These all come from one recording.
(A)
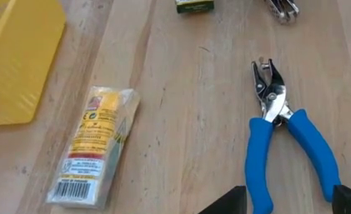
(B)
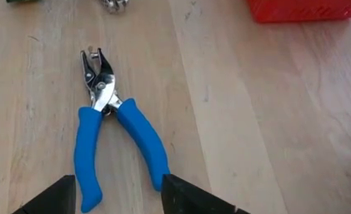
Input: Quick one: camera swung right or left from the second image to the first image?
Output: left
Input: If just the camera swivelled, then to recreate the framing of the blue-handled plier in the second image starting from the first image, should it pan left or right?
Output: right
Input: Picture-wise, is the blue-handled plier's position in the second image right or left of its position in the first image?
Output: left
